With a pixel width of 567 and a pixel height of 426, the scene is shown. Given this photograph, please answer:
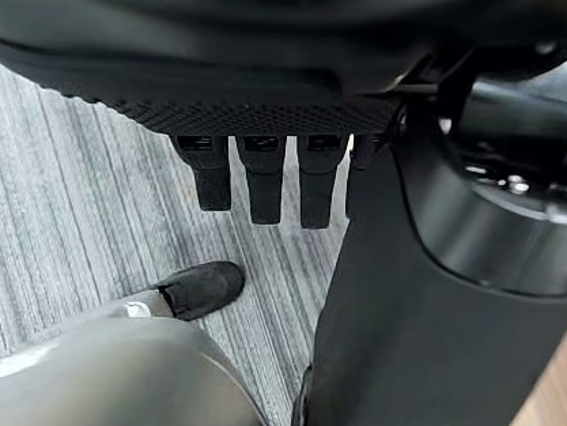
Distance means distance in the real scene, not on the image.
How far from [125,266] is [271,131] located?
1.672 feet

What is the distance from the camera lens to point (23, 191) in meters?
0.547

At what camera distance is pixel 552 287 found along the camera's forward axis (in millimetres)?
53

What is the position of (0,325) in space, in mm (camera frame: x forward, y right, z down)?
(525, -349, 139)

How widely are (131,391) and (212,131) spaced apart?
0.062m

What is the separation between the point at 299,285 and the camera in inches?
23.00

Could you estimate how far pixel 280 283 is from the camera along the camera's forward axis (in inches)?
22.85

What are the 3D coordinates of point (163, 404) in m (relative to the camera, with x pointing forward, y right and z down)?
(0.092, -0.026, 0.042)

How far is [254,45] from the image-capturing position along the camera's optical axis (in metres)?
0.052

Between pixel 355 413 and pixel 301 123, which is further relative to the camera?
pixel 301 123

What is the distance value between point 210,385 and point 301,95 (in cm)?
7.9

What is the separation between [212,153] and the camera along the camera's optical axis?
0.463 ft

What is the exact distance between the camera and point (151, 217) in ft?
1.855

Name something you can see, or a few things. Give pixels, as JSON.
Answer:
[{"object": "grey carpet", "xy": [6, 192]}]

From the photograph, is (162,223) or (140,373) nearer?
(140,373)

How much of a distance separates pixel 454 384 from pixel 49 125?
24.39 inches

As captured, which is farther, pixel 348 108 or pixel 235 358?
pixel 235 358

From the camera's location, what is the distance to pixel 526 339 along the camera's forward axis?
0.056 metres
